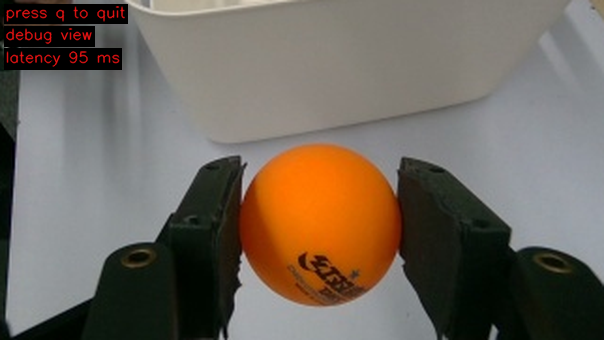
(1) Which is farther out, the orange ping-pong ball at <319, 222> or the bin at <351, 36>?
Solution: the bin
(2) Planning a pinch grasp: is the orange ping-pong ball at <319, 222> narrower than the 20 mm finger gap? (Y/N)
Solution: N
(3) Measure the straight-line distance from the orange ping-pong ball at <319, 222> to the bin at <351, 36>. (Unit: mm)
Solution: about 150 mm
